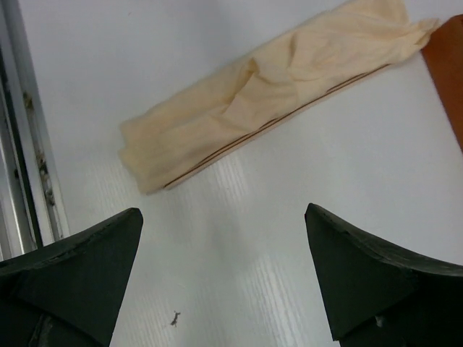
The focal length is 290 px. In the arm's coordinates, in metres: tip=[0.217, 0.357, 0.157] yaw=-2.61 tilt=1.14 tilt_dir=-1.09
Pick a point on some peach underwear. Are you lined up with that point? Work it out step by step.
Peach underwear: pixel (267, 86)
Going straight down, the gripper lands at: (214, 231)
Offset right in the picture ≈ 0.052 m
Offset up in the picture ≈ 0.140 m
Picture right, in the arm's axes = (cos(yaw), sin(yaw)) = (cos(-2.61), sin(-2.61)) = (-0.862, -0.507)
Picture up, in the arm's axes = (-sin(yaw), cos(yaw)) = (0.507, -0.862)
Move = offset right × picture right + offset up × picture up = 0.052 × (-0.862, -0.507) + 0.140 × (0.507, -0.862) = (0.026, -0.147) m
New position = tip + move = (0.217, 0.357) + (0.026, -0.147) = (0.243, 0.210) m
Distance to move = √(0.026² + (-0.147)²) = 0.149 m
Lined up (within 0.02 m)? 0.149 ≥ 0.02, so no
